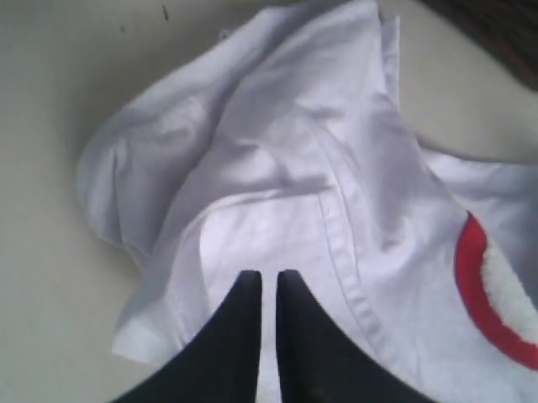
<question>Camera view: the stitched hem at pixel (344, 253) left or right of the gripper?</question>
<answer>Right for the stitched hem at pixel (344, 253).</answer>
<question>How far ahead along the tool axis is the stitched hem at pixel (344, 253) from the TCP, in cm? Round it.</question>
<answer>Roughly 8 centimeters.</answer>
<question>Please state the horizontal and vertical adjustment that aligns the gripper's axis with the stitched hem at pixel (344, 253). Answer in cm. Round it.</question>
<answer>You'd move 4 centimeters right and 3 centimeters down.</answer>
